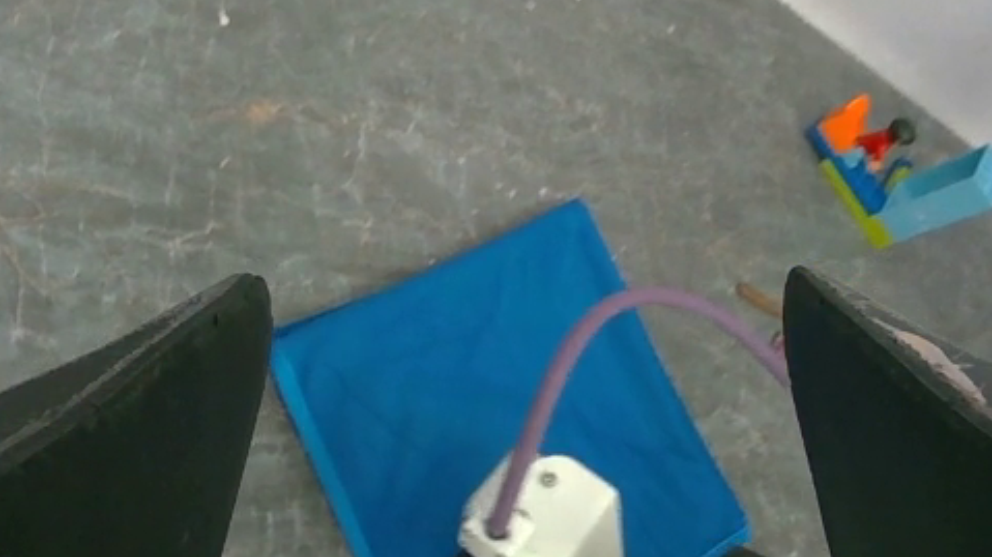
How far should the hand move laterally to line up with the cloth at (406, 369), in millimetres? left 65
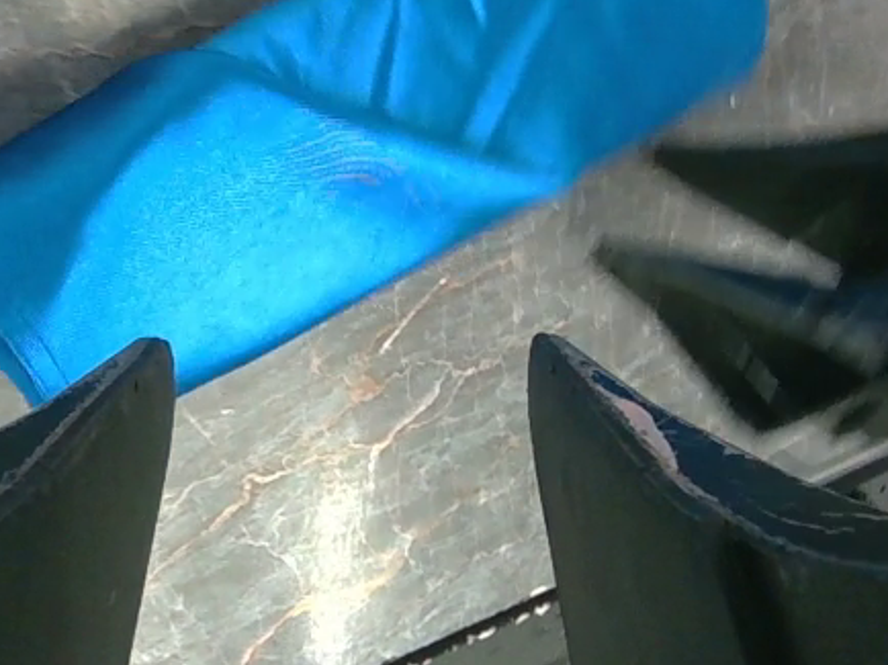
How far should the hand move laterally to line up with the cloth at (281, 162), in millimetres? left 16
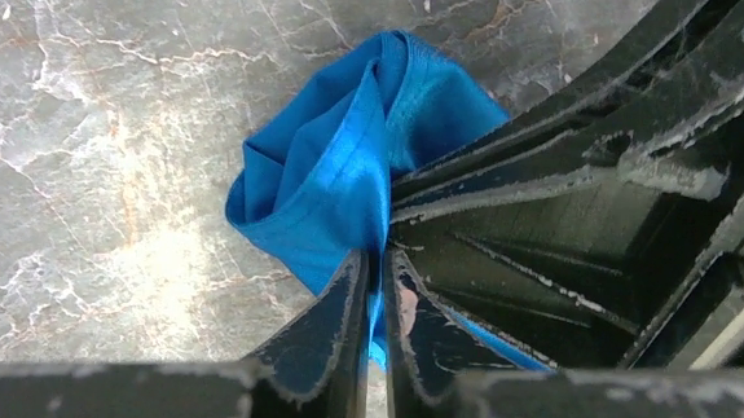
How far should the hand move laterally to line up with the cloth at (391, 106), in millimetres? right 4
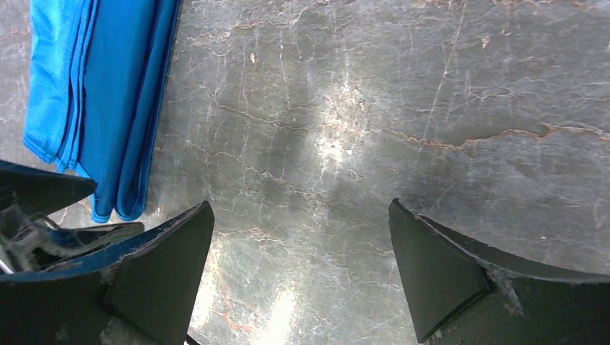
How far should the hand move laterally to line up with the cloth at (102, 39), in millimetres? left 152
